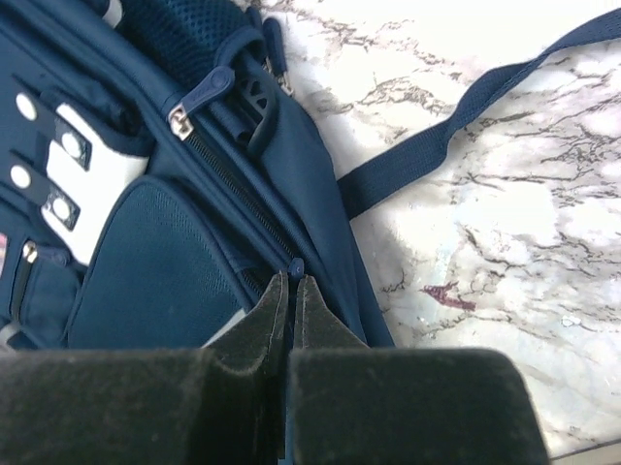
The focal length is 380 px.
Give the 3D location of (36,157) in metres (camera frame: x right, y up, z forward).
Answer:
(-0.174, 0.049, 0.235)

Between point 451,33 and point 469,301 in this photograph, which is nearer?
point 451,33

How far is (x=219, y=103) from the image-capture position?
0.181 metres

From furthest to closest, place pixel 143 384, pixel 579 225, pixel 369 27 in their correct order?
pixel 369 27 → pixel 579 225 → pixel 143 384

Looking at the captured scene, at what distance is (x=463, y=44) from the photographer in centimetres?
16.9

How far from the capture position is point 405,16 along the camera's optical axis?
7.02 inches

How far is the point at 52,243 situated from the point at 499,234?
0.285 meters

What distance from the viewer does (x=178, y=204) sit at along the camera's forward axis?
19.4 centimetres

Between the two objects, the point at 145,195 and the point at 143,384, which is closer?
the point at 143,384

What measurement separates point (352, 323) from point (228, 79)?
0.127m

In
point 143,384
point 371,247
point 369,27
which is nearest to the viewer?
point 143,384

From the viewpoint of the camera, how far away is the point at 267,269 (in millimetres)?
183

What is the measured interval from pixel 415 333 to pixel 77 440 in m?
0.204

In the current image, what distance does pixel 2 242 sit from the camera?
0.282m

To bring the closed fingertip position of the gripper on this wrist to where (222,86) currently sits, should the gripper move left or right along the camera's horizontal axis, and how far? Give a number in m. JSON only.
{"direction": "left", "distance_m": 0.036}

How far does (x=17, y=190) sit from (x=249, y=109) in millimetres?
187

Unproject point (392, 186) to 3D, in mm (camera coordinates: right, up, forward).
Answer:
(40, 25, 193)

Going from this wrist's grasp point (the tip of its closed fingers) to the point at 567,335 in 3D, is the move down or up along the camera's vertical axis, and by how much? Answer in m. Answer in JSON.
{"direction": "down", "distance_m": 0.028}

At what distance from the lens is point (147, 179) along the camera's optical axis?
0.202 metres

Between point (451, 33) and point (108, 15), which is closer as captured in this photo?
point (451, 33)

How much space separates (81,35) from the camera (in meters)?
0.191

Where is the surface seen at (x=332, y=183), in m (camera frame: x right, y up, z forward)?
(0.009, 0.025, 0.187)

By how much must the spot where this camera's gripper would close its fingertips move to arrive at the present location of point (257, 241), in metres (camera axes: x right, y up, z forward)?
(-0.020, 0.016, 0.030)

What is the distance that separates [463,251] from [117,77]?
0.647ft

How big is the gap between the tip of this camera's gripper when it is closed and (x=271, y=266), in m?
0.036

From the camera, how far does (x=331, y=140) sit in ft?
0.694

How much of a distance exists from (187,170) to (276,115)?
0.053 m
